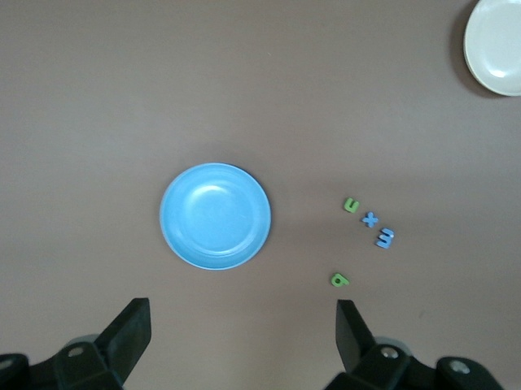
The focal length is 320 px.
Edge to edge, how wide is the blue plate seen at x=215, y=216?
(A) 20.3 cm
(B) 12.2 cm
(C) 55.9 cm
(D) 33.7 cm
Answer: (A)
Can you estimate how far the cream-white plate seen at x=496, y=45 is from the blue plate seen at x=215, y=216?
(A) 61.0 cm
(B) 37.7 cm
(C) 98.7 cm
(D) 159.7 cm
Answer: (A)
